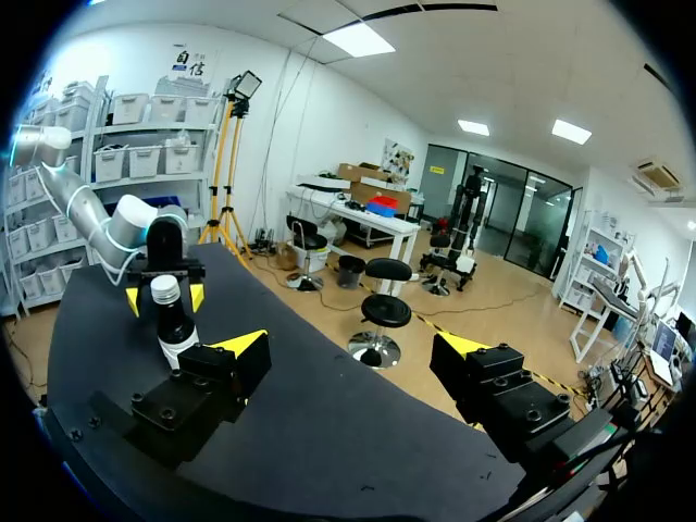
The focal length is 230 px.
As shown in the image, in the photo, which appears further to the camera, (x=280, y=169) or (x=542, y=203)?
(x=542, y=203)

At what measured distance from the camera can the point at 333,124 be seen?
9.658ft

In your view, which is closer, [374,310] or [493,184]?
[374,310]

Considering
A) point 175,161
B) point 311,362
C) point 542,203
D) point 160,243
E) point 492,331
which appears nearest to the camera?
point 160,243

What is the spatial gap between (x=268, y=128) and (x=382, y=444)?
2849mm

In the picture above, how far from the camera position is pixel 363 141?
3573 millimetres

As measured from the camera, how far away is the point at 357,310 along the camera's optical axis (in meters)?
1.939

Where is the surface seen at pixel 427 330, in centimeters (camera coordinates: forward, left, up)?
(185.3, -64.8, -64.2)

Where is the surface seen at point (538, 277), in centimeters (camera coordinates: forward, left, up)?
(401.8, -429.8, -49.9)

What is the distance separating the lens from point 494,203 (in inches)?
186.46

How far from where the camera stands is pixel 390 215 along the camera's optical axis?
2146 millimetres

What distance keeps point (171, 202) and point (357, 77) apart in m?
3.042

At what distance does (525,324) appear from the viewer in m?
2.103

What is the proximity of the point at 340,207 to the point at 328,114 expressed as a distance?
168.4cm

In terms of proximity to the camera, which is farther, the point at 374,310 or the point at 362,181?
the point at 362,181

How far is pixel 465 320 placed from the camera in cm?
208.6

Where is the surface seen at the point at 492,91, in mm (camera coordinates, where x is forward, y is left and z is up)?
(1971, -1787, 2119)

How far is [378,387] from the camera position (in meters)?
0.369

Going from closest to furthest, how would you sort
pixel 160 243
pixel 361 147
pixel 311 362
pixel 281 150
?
pixel 160 243 → pixel 311 362 → pixel 281 150 → pixel 361 147

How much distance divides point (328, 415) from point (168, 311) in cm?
28.2

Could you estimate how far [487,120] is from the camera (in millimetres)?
2978

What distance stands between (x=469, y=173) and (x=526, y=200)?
64.64 inches

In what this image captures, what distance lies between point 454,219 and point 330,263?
1777mm
